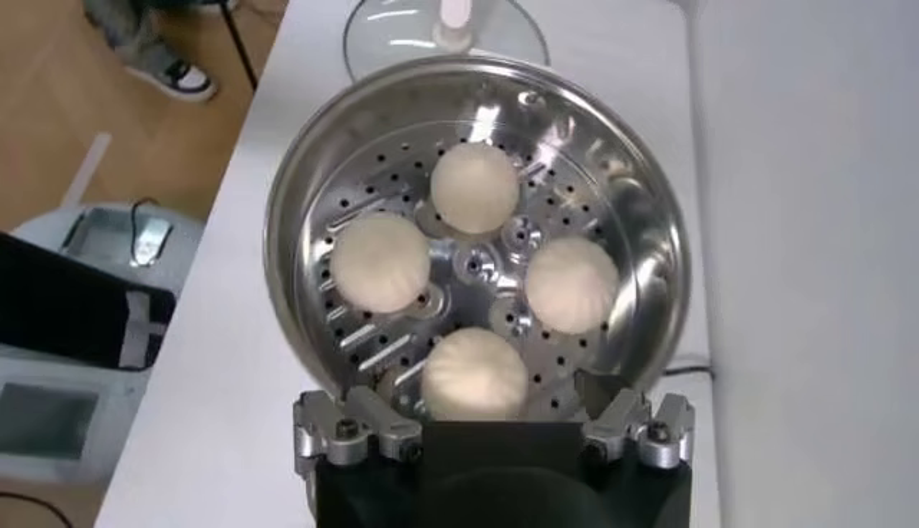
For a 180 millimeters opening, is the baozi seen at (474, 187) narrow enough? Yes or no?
yes
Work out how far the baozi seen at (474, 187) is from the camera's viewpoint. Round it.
0.37 meters
